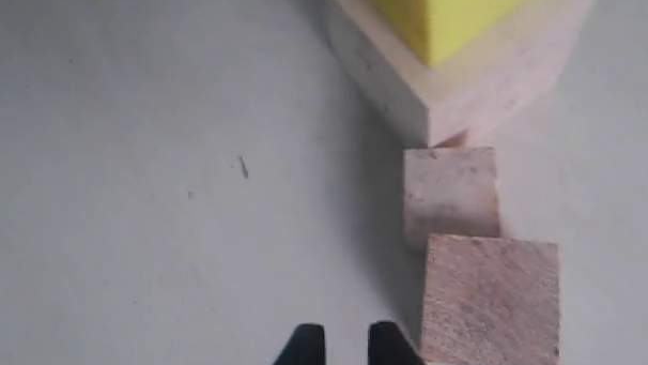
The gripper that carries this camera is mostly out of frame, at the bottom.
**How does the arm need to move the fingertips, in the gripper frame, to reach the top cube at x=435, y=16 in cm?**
2.8 centimeters to the right, 7.4 centimeters up and 7.2 centimeters forward in the gripper frame.

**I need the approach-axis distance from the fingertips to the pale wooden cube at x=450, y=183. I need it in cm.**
11.0 centimeters in the pointing direction.

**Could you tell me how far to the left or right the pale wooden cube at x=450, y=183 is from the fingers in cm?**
4.6 centimeters to the right or so.

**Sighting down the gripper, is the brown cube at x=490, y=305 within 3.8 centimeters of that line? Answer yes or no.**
no

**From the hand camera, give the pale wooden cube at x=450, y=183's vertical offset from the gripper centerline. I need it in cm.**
Just 0.9 centimeters up.

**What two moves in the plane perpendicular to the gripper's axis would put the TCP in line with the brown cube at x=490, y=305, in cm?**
To line the gripper up with the brown cube at x=490, y=305 in its own frame, it should move 5.5 centimeters to the right and 2.6 centimeters down.

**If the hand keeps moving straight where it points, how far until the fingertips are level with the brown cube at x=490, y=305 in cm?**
The brown cube at x=490, y=305: 7.1 centimeters.

